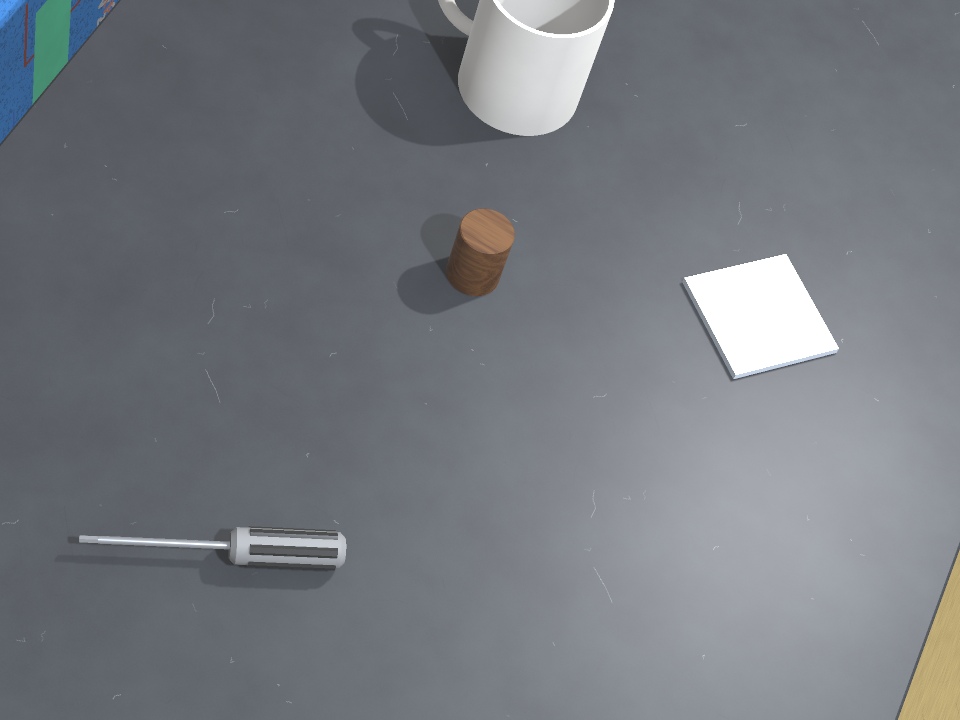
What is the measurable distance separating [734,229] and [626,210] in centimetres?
7.1

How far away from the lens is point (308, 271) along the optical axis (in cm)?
125.5

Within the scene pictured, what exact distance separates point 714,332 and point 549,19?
0.792 feet

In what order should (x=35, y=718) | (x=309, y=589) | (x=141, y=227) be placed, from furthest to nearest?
(x=141, y=227) > (x=309, y=589) > (x=35, y=718)

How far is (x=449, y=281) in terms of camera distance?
1270mm

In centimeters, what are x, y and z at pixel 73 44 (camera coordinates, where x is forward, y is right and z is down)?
(166.9, -32.4, -25.2)

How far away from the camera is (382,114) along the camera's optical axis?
1.333 m

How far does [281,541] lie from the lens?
3.700ft

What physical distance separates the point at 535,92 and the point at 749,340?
0.673 ft

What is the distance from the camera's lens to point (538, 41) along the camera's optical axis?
1.273m

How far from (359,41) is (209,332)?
254 millimetres

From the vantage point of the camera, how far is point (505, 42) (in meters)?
1.286

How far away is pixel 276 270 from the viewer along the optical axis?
125.0cm

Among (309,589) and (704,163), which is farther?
(704,163)

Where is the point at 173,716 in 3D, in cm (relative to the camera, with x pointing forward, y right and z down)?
(108.3, -15.9, 18.5)

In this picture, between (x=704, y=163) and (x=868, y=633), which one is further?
(x=704, y=163)

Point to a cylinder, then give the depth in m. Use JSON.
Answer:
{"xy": [480, 252], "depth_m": 1.232}

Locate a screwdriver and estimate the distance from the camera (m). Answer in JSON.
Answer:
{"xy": [260, 547], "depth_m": 1.124}

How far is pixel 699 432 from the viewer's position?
1.247m
